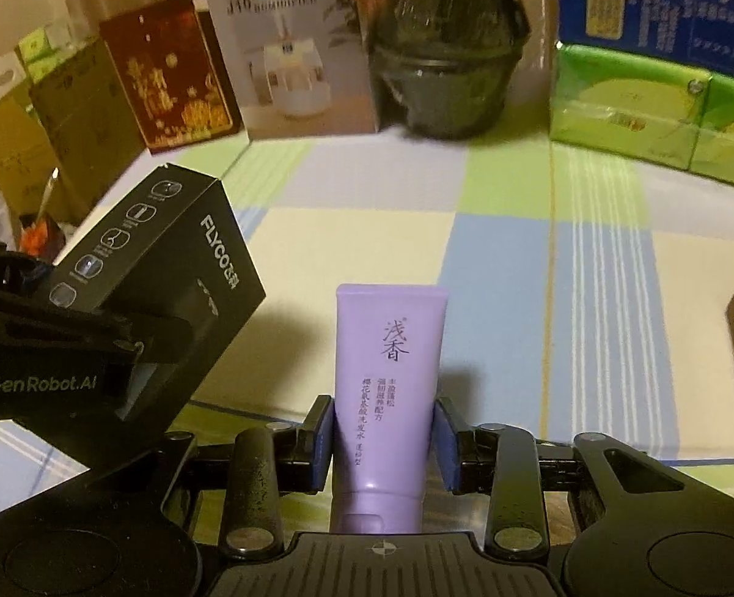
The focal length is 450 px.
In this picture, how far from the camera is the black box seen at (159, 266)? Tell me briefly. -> Looks like 0.172 metres.
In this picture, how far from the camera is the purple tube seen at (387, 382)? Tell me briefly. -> Looks like 0.138 metres.
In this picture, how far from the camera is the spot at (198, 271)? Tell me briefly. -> Looks like 0.192 metres.
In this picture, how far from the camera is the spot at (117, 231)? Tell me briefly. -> Looks like 0.172 metres.
